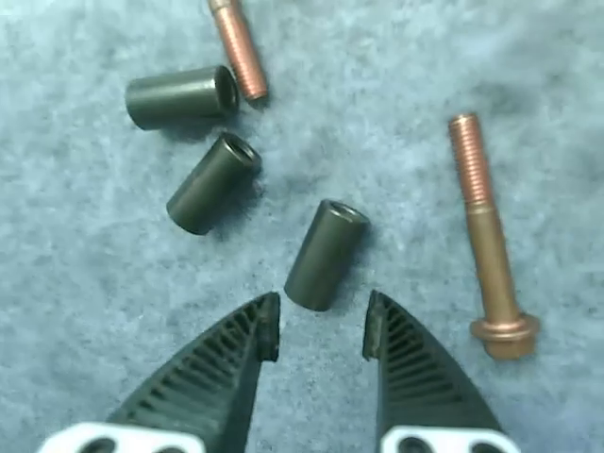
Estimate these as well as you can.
Question: What is the length of the dark sleeve at its widest or tallest, whichever is longer?
Answer: 3.7 centimetres

Question: Set the gripper width for the dark sleeve: how wide is it?
Answer: 1.7 centimetres

Question: please estimate depth for the counter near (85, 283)
Answer: 18.2 centimetres

Question: How far is the copper bolt near (486, 236) away from the dark sleeve near (326, 255)?
Answer: 4.9 centimetres

